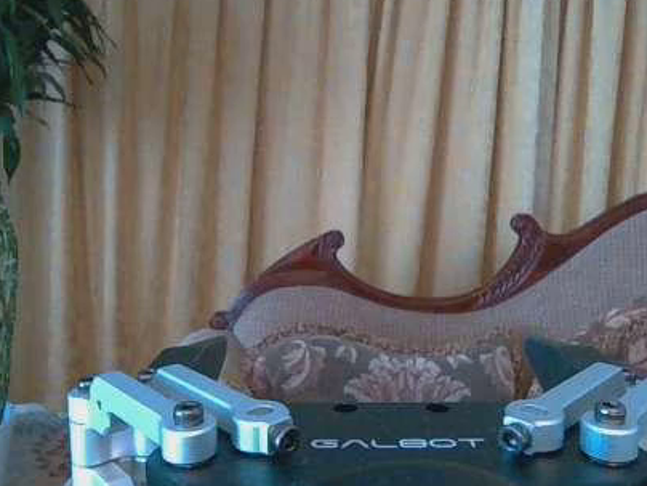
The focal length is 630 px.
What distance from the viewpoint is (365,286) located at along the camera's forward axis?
6.150ft

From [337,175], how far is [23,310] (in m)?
1.280

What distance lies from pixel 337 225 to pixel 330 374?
866 mm

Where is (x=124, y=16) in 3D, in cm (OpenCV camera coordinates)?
(-72.6, -82.4, 226.9)

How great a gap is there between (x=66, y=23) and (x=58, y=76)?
1.445 feet

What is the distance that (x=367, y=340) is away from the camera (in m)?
1.677

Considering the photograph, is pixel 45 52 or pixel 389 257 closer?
pixel 45 52

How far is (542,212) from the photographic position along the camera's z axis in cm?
232.9

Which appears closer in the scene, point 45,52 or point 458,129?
point 45,52

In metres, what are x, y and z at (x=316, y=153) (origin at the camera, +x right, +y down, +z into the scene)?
(-0.025, -0.337, 2.349)

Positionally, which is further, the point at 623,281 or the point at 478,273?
the point at 478,273

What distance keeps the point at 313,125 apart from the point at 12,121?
102.0cm

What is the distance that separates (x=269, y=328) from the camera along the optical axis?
177.8 centimetres

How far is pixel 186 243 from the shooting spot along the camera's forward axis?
2411 mm

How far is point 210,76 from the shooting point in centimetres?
230.1

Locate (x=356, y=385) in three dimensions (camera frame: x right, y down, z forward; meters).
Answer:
(0.083, 0.351, 1.586)

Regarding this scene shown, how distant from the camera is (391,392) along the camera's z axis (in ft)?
5.228

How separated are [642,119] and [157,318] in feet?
6.546

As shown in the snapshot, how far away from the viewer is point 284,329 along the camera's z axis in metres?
1.674

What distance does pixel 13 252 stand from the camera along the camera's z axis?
1.829 meters

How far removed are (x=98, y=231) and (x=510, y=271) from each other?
4.882 ft
